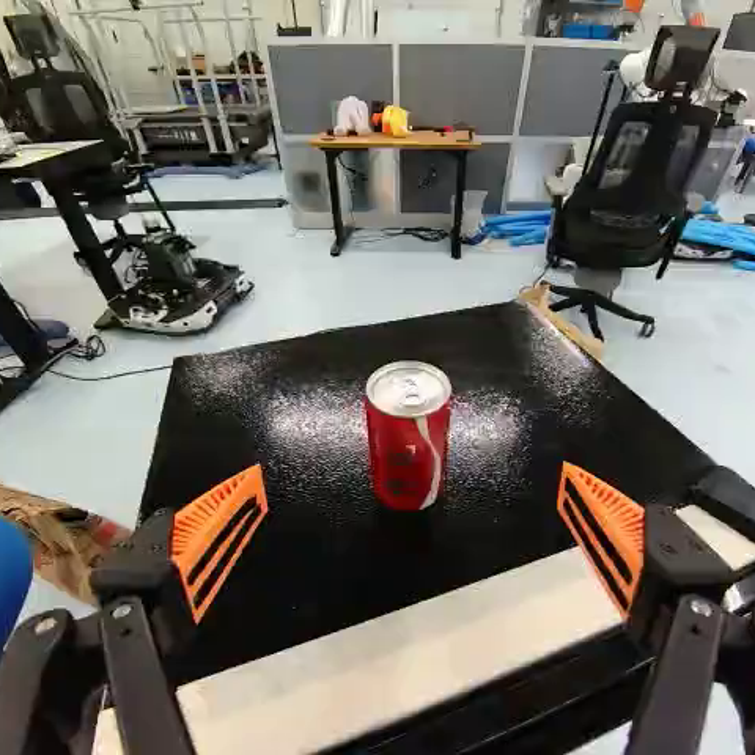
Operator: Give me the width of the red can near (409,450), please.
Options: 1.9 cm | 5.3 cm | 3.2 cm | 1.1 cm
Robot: 5.3 cm
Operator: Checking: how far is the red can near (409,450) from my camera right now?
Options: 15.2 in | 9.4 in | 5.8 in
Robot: 9.4 in
